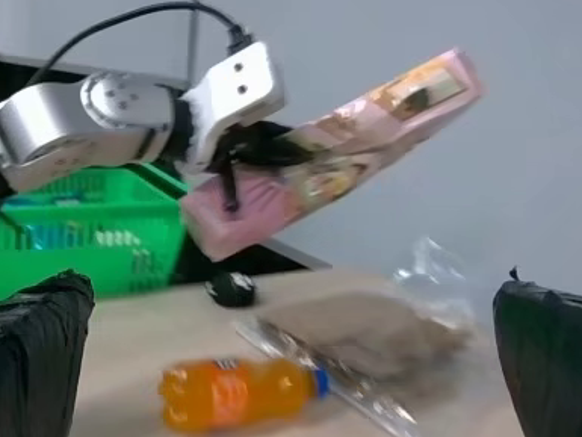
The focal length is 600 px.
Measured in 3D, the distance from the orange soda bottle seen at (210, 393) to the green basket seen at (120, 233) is 33.5 centimetres.
